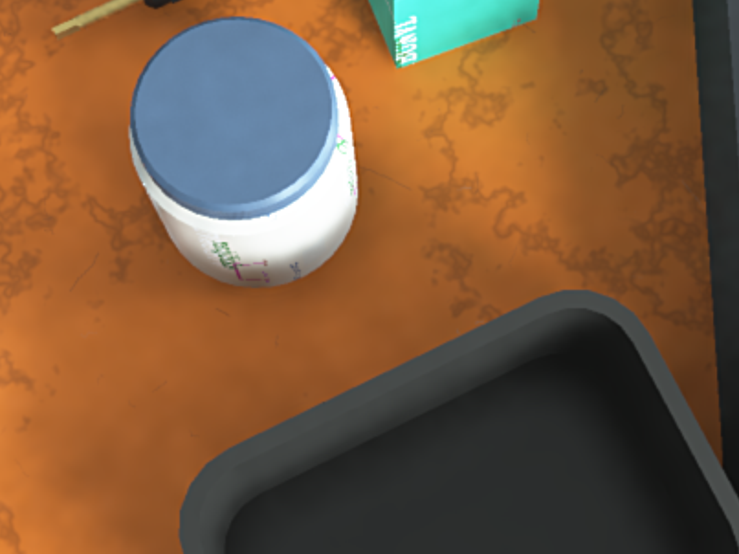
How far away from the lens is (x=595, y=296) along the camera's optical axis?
604 millimetres

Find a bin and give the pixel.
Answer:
[468,545]

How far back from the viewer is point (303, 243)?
2.116ft

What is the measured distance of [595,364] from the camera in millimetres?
673

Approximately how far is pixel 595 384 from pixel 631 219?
7.0 centimetres

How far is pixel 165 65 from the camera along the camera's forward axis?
1.993 feet

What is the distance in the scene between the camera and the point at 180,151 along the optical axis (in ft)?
1.97

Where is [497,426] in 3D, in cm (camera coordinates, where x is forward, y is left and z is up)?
(67.2, -5.0, -5.8)

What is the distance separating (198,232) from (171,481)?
111 mm

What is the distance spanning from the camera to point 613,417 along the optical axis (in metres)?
0.67

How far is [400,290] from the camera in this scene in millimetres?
690

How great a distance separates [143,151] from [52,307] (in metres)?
0.12

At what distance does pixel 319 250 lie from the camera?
2.192 ft

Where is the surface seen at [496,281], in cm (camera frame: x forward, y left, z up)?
(68.9, -5.0, -0.2)
